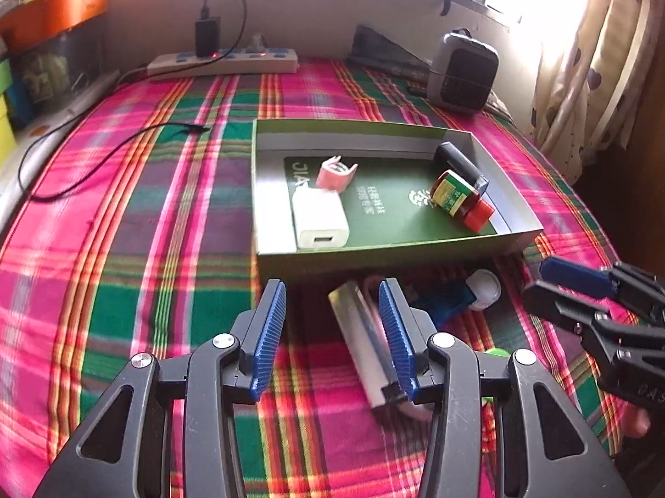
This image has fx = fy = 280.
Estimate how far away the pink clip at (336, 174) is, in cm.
21.2
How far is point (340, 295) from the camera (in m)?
0.159
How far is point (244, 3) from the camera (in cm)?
39.9
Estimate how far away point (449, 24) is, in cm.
47.5
